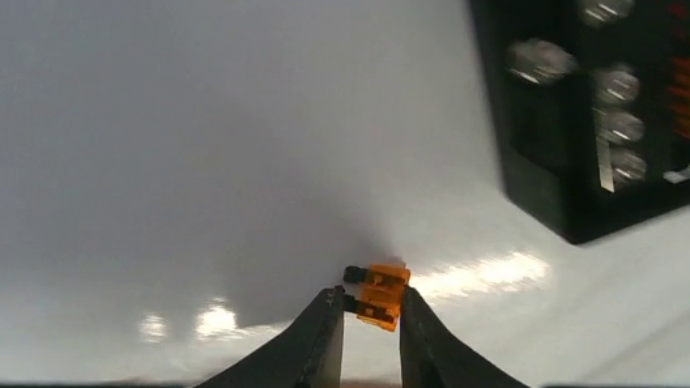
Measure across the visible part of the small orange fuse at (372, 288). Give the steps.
True size ≈ 1.7 cm
Edges: (364, 321), (379, 264)
Size in pixels = sqrt((379 - 364)^2 + (321 - 264)^2) = 59 px
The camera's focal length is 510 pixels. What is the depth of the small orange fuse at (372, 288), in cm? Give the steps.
Distance from the camera = focal length * true size / size in pixels = 510 * 1.7 / 59 = 14.7 cm
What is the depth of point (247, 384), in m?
0.081
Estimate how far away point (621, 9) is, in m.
0.112
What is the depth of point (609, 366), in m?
0.184
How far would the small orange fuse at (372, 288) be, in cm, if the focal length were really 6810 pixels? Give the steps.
Distance from the camera = focal length * true size / size in pixels = 6810 * 1.7 / 59 = 196.2 cm
